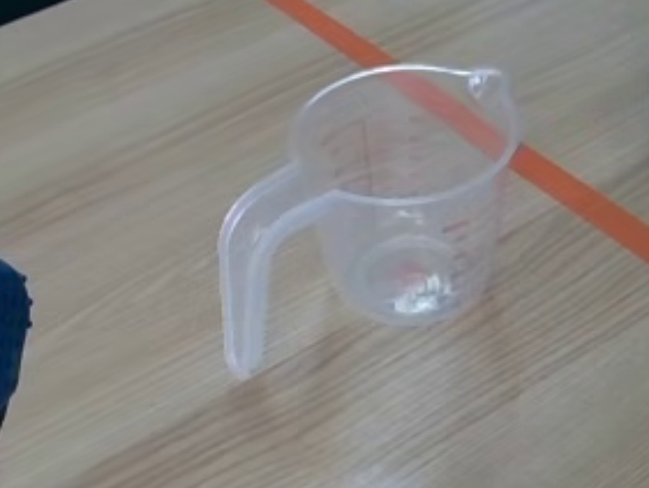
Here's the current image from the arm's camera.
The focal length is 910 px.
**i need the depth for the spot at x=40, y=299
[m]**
approx. 0.448 m

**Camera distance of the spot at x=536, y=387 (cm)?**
approx. 38.2 cm

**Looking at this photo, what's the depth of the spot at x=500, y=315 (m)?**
approx. 0.413 m

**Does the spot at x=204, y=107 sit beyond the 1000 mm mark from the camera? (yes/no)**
no

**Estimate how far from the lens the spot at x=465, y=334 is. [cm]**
approx. 40.6 cm

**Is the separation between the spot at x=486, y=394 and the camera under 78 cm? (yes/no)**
yes

